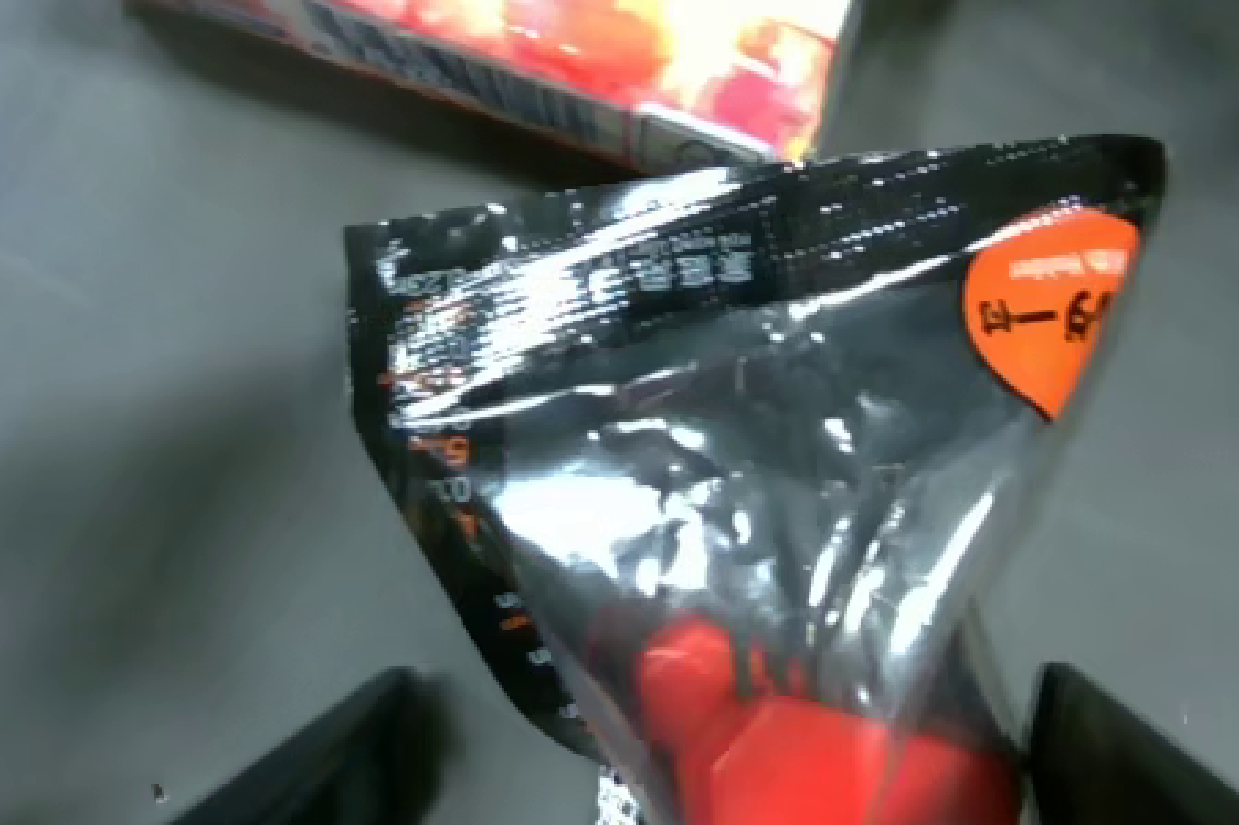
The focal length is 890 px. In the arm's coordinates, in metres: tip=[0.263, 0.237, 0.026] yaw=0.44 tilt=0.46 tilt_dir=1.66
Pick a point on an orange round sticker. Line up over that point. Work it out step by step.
Orange round sticker: pixel (1048, 267)
Where the gripper would land: (721, 716)
Offset right in the image ~ 0.025 m
Offset up in the image ~ 0.047 m
Image right, in the arm's axes = (cos(yaw), sin(yaw)) = (cos(0.44), sin(0.44)) = (0.905, 0.426)
Image up, in the arm's axes = (-sin(yaw), cos(yaw)) = (-0.426, 0.905)
Move = offset right * image right + offset up * image up = 0.025 * (0.905, 0.426) + 0.047 * (-0.426, 0.905) = (0.003, 0.053) m
Target = tip + move = (0.263, 0.237) + (0.003, 0.053) = (0.266, 0.290) m
Distance to move = sqrt(0.003**2 + 0.053**2) = 0.053 m
Lined up before moving (within 0.02 m)? 0.053 >= 0.02, so no
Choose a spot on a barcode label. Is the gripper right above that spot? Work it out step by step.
Barcode label: pixel (341, 34)
Where the gripper would land: (721, 716)
Offset right in the image ~ -0.036 m
Offset up in the image ~ 0.067 m
Image right, in the arm's axes = (cos(yaw), sin(yaw)) = (cos(0.44), sin(0.44)) = (0.905, 0.426)
Image up, in the arm's axes = (-sin(yaw), cos(yaw)) = (-0.426, 0.905)
Move = offset right * image right + offset up * image up = -0.036 * (0.905, 0.426) + 0.067 * (-0.426, 0.905) = (-0.061, 0.045) m
Target = tip + move = (0.263, 0.237) + (-0.061, 0.045) = (0.202, 0.282) m
Distance to move = sqrt((-0.061)**2 + 0.045**2) = 0.076 m
Lined up (within 0.02 m)? 0.076 >= 0.02, so no
